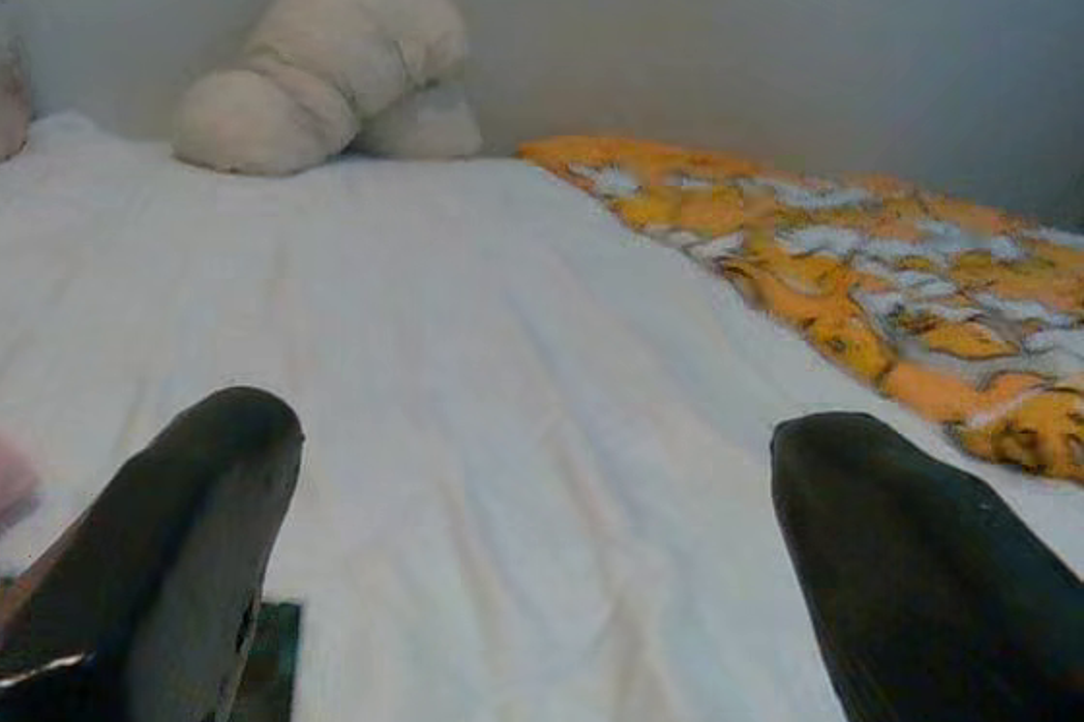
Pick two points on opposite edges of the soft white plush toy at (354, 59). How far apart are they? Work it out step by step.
Real span ≈ 35.5 cm
Edge pixels: (210, 74), (466, 49)
Span in pixels = √((466 - 210)² + (74 - 49)²) = 257 px
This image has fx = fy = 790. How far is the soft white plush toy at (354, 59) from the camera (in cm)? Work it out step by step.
Depth = focal length · real span / span in pixels = 790 · 35.5 / 257 = 109.1 cm
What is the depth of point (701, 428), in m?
0.53
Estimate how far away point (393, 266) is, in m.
0.74
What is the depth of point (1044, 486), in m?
0.51
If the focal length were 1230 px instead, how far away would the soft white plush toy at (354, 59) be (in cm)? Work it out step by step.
Depth = focal length · real span / span in pixels = 1230 · 35.5 / 257 = 169.9 cm
